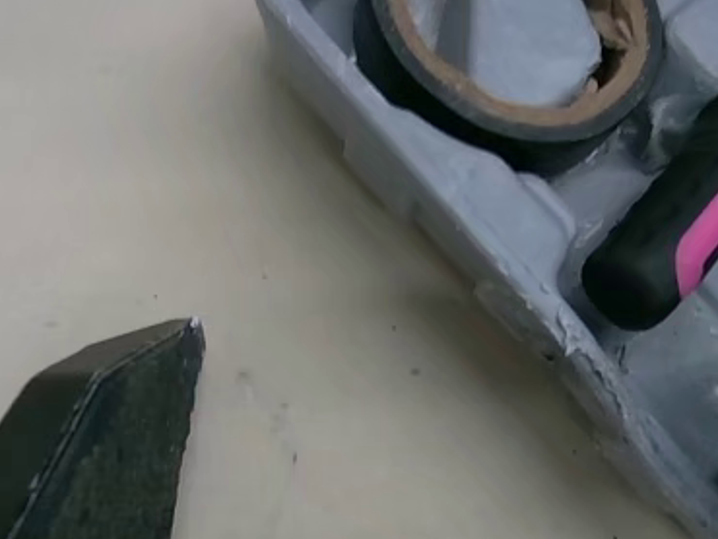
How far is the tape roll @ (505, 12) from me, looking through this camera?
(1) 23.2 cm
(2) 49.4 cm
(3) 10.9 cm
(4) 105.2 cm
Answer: (3) 10.9 cm
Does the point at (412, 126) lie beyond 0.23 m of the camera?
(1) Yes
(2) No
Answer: (2) No
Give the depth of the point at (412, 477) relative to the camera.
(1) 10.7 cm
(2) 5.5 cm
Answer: (1) 10.7 cm
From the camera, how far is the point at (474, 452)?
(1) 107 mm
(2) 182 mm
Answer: (1) 107 mm
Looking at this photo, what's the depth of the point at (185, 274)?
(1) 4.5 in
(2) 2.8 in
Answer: (1) 4.5 in
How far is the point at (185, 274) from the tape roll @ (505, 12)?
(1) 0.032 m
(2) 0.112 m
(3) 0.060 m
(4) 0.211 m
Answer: (3) 0.060 m
